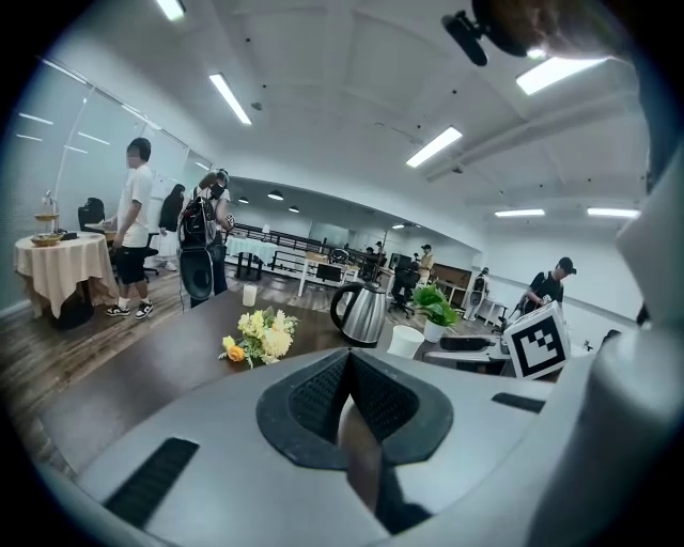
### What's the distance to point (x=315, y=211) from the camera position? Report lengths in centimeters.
443.5

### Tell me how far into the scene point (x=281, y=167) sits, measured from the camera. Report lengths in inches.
121.5

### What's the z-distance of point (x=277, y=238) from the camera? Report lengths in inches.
136.7

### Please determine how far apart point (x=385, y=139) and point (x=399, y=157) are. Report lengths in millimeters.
568

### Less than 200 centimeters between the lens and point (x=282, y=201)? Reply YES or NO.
NO

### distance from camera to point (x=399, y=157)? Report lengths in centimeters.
316.2

